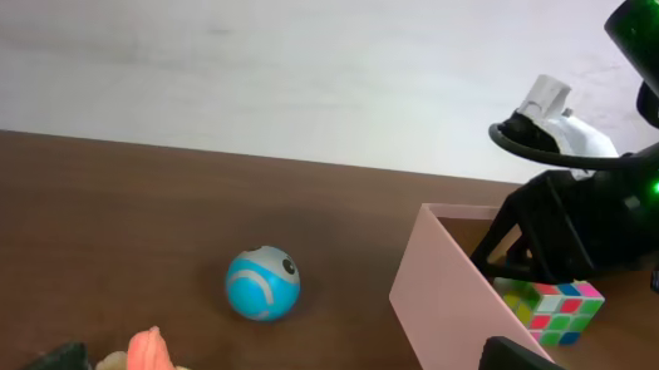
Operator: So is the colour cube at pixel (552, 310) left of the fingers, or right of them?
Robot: right
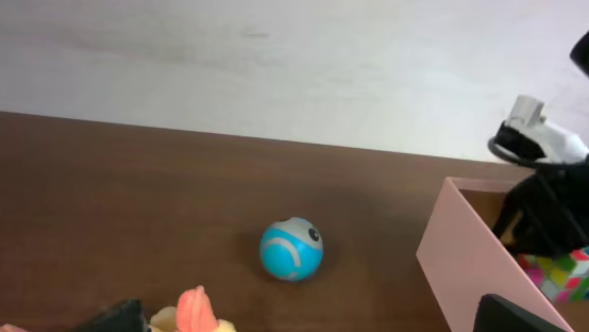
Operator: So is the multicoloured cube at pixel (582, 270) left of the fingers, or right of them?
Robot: right
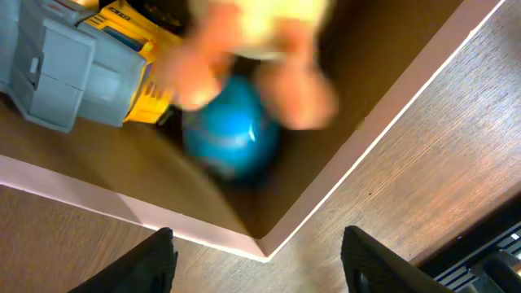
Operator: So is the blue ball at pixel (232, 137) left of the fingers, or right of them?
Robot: left
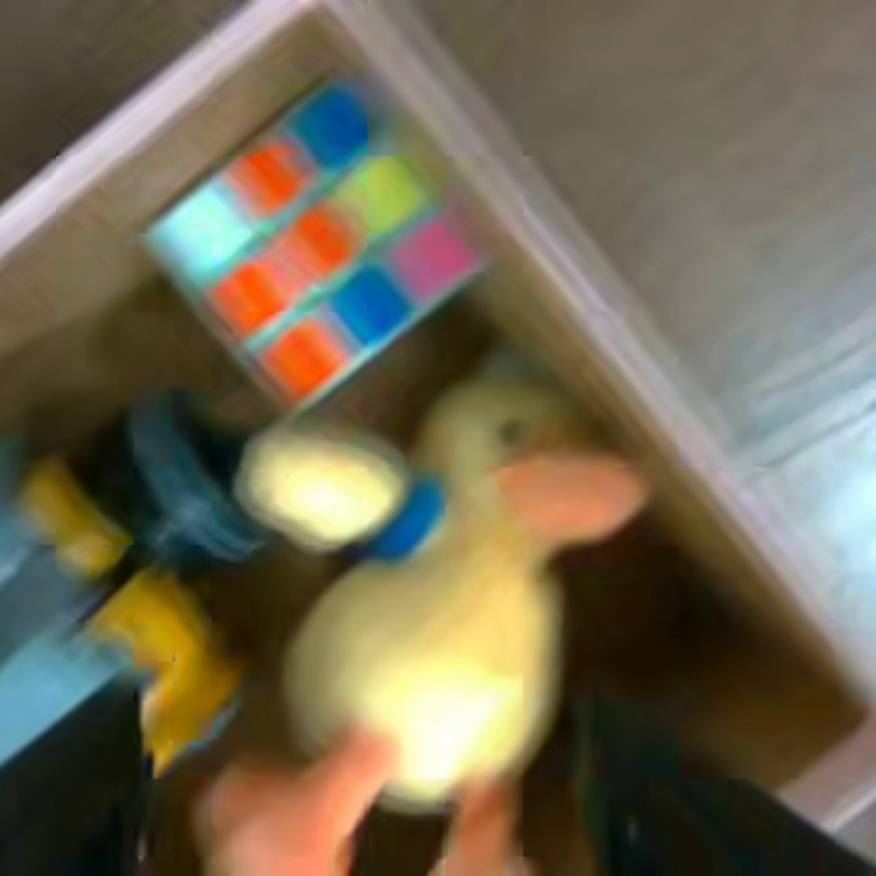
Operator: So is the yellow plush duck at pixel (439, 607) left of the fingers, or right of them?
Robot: right
